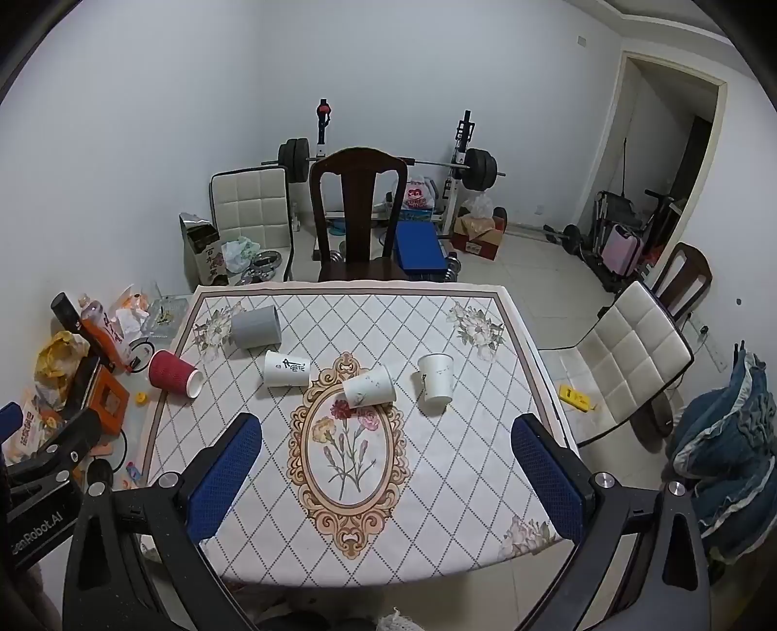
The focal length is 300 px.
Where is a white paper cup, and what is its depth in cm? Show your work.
Location: (370, 389)
Opposite edges: (345, 396), (391, 381)
Apparent size = √((391 − 345)² + (396 − 381)²) = 48 px
Physical size ≈ 9.0 cm
Distance = focal length × physical size / apparent size = 300 × 9.0 / 48 = 56.2 cm
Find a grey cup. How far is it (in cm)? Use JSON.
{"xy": [257, 327], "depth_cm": 59.6}
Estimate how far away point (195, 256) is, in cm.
101.6
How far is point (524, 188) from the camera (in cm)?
239.4
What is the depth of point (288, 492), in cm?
44.5
